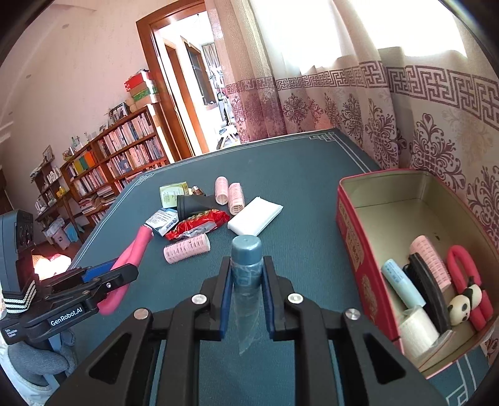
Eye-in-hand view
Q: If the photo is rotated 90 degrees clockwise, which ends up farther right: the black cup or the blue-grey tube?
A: the black cup
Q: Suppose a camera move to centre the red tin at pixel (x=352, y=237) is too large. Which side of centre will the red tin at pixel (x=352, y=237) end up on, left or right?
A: left
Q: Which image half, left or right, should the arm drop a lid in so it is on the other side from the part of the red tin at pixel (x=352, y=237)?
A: left
